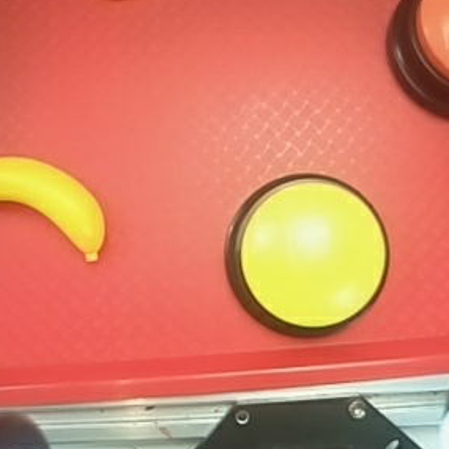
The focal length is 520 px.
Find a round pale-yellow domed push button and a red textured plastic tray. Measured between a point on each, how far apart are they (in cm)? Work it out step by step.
Round pale-yellow domed push button: pixel (307, 249), depth: about 26.1 cm
Red textured plastic tray: pixel (256, 82), depth: about 29.6 cm
Gap in the image plane: about 10.0 cm
Depth gap = 29.6 - 26.1 = 3.5 cm
Total distance = sqrt(gap in the image plane^2 + depth gap^2) = sqrt(10.0^2 + 3.5^2) = 10.6 cm
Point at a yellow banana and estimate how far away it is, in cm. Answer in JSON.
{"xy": [33, 200], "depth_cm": 27.4}
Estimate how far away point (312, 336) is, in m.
0.287
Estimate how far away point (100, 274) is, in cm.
28.9
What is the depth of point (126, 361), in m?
0.288
